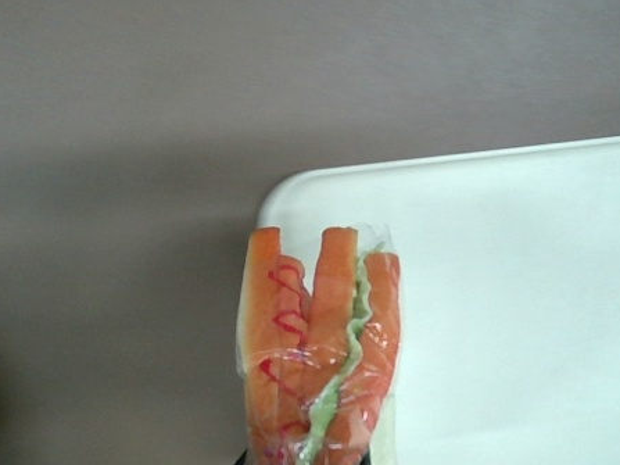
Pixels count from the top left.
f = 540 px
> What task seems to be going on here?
Moving wrapped sandwiches at a tray
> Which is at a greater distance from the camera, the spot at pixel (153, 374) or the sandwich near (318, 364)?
I think the spot at pixel (153, 374).
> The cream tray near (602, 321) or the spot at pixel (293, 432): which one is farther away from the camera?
The cream tray near (602, 321) lies farther out.
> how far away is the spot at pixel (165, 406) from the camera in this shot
That's 0.338 metres.
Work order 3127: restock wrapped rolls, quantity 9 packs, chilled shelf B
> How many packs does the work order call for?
The work order calls for 9 packs.
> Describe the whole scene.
Food that looks like hot dog buns or sandwiches, with red sauce and a frilly green layer, is wrapped in clear plastic near the bottom of the view. Behind it is a white tray with a rounded corner, resting on a plain grey-brown surface.
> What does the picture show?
It shows plastic-wrapped bread rolls with fillings held over the edge of a white tray on a grey-brown surface.
